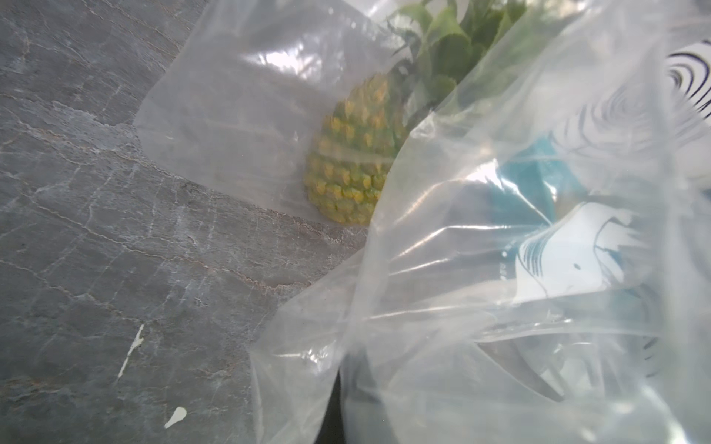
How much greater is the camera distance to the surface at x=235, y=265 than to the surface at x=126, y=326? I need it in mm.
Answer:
43 mm
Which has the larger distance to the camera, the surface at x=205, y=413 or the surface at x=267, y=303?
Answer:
the surface at x=267, y=303
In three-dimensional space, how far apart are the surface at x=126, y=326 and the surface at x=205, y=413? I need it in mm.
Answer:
68 mm
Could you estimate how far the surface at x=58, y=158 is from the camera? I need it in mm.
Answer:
151 mm
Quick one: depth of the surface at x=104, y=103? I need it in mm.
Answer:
174 mm
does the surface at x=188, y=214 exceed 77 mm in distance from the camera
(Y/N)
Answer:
Y
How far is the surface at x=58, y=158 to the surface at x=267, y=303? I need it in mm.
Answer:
154 mm
